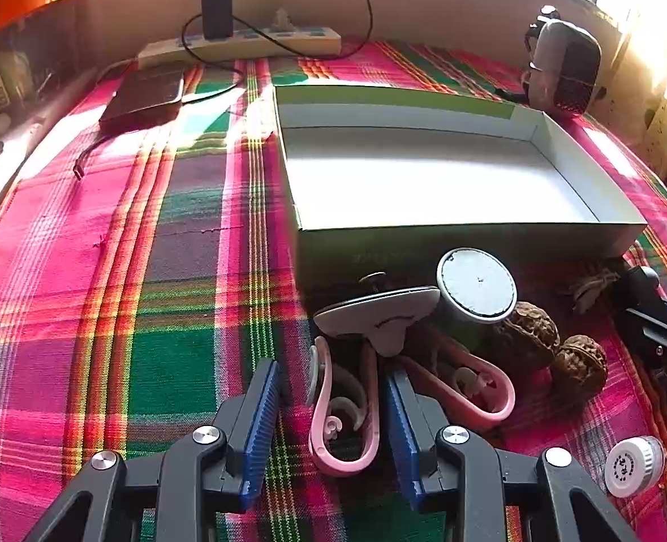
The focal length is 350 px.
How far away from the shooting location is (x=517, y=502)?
0.062 meters

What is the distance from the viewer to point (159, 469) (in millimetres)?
66

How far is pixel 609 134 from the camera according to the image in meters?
0.394

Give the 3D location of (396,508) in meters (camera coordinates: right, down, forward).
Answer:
(0.022, 0.081, 0.098)

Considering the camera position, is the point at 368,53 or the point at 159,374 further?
the point at 368,53

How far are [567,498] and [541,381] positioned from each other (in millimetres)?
94

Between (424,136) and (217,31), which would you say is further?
(217,31)

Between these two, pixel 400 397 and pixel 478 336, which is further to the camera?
pixel 478 336

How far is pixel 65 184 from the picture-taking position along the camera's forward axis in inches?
7.43

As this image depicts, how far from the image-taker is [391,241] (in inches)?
5.34

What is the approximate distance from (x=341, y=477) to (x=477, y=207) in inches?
6.74

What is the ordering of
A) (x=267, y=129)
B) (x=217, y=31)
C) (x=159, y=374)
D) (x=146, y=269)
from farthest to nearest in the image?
(x=217, y=31), (x=267, y=129), (x=146, y=269), (x=159, y=374)

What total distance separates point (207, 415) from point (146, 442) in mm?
27

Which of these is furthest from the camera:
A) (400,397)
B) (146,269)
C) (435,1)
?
(435,1)

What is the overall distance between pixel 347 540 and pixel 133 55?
0.616 metres

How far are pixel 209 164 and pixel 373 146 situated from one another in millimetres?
111

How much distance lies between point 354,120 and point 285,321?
16.9 centimetres

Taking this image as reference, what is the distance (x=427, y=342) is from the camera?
0.124m

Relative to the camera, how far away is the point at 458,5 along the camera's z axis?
1.420ft

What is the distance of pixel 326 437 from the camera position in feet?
0.326

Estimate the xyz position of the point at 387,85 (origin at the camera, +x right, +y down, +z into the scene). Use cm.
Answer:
(5.6, -19.2, 32.1)

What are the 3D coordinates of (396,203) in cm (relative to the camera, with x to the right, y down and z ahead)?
(3.6, -3.8, 19.4)

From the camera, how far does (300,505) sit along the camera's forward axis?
0.097 metres
